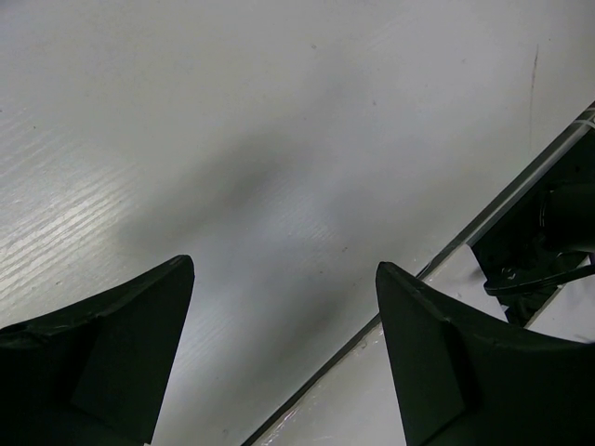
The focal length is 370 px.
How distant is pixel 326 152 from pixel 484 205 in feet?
0.530

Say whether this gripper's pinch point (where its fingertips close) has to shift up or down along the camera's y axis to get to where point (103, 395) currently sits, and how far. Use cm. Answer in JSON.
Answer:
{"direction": "down", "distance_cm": 2.2}

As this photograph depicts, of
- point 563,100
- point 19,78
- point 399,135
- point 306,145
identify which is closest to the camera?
point 19,78

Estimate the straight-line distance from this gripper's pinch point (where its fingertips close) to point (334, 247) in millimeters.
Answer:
128

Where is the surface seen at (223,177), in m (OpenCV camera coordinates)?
(-0.049, -0.032, 0.242)

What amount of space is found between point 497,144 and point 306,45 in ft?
0.644

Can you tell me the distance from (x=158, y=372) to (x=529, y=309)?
1.216 ft

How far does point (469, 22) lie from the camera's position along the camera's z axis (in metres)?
0.311

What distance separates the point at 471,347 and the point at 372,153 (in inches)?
9.04

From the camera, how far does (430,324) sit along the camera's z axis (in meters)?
0.087

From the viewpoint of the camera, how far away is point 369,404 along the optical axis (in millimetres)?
288

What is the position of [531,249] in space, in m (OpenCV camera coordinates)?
(0.217, 0.021, 0.335)

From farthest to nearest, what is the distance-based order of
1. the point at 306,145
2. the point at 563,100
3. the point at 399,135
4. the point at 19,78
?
1. the point at 563,100
2. the point at 399,135
3. the point at 306,145
4. the point at 19,78

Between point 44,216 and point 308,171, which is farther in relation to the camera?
point 308,171

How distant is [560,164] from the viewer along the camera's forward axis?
35.0 cm

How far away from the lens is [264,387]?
25.8 centimetres

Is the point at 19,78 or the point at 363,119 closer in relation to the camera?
the point at 19,78

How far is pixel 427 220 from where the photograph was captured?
0.994 feet

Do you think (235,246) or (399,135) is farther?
(399,135)

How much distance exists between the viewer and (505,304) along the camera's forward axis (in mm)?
339

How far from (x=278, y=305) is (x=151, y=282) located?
0.155 m

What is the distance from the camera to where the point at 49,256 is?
0.681 ft

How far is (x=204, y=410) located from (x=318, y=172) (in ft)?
0.596

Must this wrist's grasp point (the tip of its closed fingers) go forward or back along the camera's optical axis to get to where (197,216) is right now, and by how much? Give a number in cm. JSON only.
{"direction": "forward", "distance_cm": 8.7}

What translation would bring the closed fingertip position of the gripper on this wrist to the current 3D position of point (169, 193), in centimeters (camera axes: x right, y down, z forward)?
(-7.4, -3.7, 8.0)

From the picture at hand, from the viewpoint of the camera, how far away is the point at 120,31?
215mm

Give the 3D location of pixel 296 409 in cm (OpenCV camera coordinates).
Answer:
(-0.1, 13.4, 26.6)
